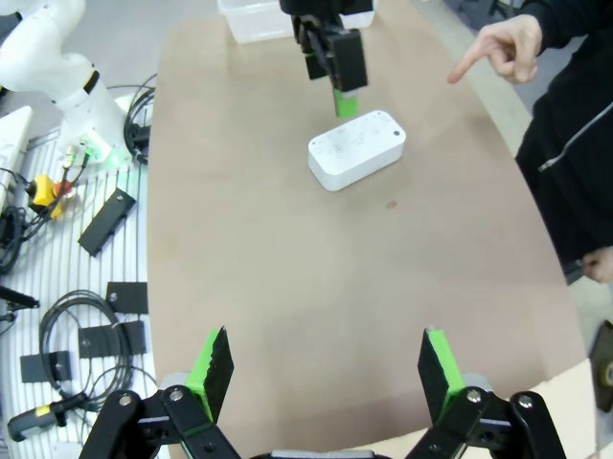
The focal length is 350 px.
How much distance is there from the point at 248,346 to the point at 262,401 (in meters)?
0.070

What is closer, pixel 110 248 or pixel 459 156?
pixel 459 156

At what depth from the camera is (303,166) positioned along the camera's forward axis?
50.6 cm

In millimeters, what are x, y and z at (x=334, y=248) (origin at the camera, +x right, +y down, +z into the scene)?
(36, 12, 455)

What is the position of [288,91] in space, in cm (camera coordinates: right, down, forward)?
(-3.2, -25.8, 56.9)

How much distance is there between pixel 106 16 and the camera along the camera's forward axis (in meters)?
2.359

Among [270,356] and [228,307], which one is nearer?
[270,356]

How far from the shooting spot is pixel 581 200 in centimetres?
45.4

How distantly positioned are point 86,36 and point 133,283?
297.8cm

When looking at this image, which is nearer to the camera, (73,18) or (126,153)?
(73,18)

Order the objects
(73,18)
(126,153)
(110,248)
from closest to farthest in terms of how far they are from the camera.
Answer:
(73,18), (110,248), (126,153)

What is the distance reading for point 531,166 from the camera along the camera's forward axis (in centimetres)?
60.0

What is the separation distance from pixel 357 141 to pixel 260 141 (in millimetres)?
160

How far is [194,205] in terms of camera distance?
491mm

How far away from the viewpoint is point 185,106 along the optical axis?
57.1 cm

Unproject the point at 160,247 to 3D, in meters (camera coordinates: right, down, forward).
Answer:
(-0.210, 0.012, 0.468)

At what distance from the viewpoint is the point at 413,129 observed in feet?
1.725

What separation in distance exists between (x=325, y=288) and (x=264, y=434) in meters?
0.199

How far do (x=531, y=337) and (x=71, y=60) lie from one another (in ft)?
2.945

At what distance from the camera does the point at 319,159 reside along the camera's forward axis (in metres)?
0.453

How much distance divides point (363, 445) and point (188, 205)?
0.405 m

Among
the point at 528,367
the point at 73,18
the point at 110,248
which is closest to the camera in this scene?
the point at 528,367

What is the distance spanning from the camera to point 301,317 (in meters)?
0.423
